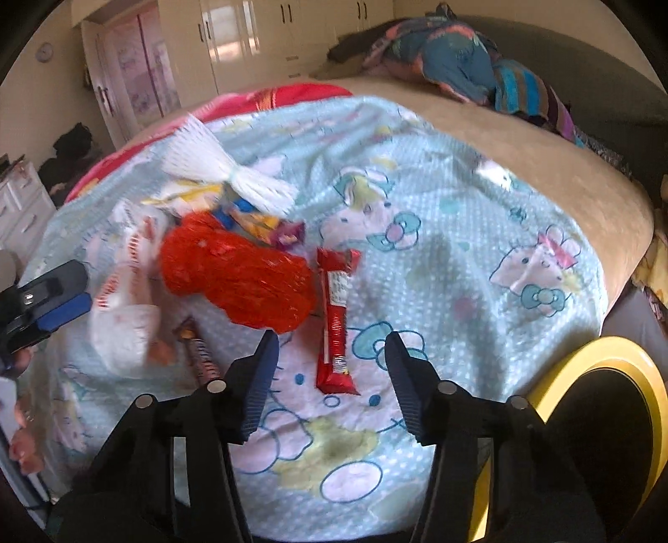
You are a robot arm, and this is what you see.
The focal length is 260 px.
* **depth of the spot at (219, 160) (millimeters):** 207
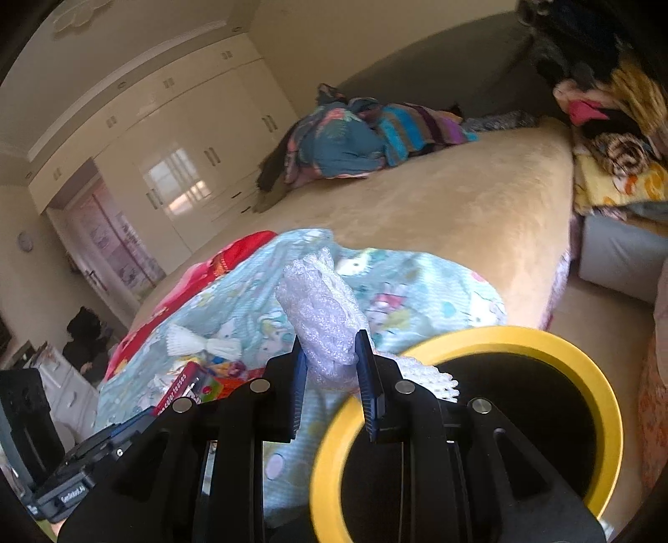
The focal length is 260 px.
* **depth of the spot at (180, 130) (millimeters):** 2162
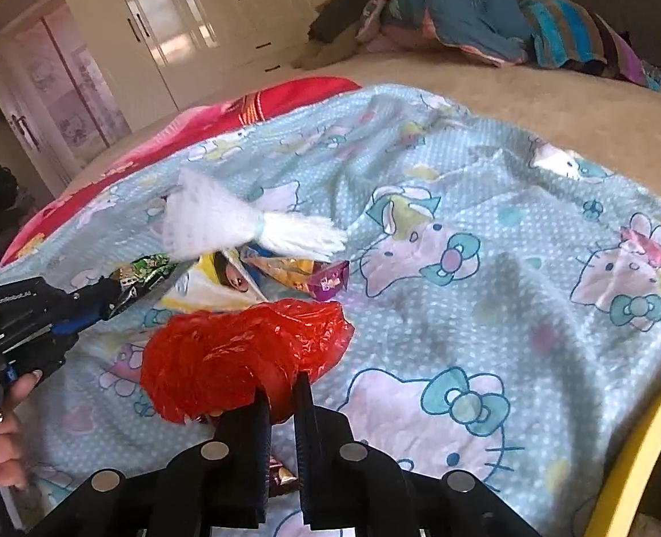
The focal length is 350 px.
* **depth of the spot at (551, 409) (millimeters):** 137
